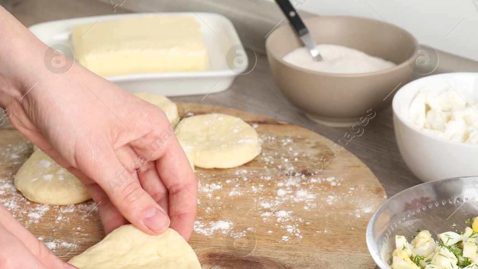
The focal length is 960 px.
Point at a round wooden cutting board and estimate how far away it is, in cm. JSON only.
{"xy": [235, 239], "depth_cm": 72.6}
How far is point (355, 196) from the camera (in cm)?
76.1
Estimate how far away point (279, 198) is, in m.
0.76
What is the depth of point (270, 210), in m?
0.75
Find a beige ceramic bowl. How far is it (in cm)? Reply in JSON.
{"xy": [342, 87], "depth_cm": 81.5}
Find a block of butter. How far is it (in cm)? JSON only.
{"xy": [141, 45], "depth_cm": 91.8}
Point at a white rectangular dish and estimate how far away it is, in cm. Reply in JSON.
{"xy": [166, 82], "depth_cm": 89.8}
